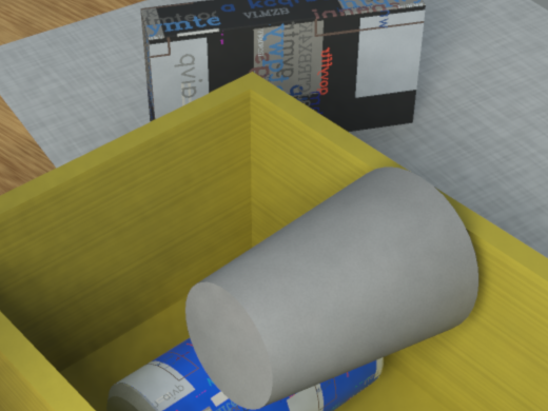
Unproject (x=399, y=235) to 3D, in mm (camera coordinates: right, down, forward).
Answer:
(51, 12, 451)

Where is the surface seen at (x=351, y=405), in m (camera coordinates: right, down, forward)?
(0.039, 0.100, 0.552)

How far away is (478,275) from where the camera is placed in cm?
48.4

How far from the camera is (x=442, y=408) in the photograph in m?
0.551

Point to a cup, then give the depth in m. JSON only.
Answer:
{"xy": [335, 290], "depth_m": 0.432}

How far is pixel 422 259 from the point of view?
0.452 meters

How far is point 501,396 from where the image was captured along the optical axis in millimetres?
511

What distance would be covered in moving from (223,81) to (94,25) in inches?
7.67

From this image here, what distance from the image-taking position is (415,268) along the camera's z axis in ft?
1.476

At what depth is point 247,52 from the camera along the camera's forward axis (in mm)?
671

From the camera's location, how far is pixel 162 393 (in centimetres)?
47.1

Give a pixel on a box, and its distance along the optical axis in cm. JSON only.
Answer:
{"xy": [294, 49], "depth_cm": 67.8}

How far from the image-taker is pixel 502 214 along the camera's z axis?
66.8cm
